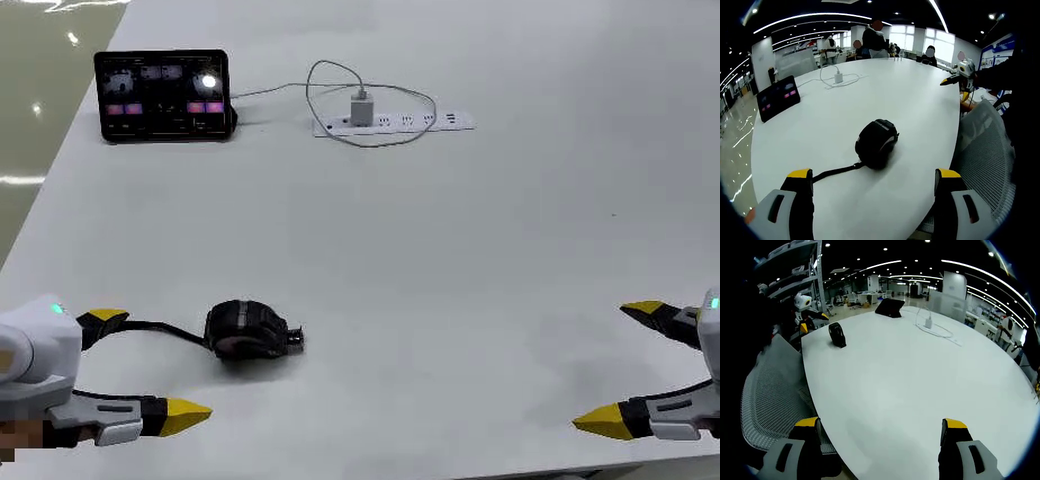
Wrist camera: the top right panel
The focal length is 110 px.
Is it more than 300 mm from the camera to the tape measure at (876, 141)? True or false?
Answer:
false
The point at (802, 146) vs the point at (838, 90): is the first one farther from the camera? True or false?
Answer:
false
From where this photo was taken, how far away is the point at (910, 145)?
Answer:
256 mm
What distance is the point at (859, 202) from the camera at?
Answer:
149 mm
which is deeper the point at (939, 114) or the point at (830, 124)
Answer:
the point at (939, 114)
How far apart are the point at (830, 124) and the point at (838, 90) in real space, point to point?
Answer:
246 mm
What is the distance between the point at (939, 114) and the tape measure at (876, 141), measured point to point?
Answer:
325 mm
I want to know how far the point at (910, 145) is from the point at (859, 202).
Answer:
179 mm
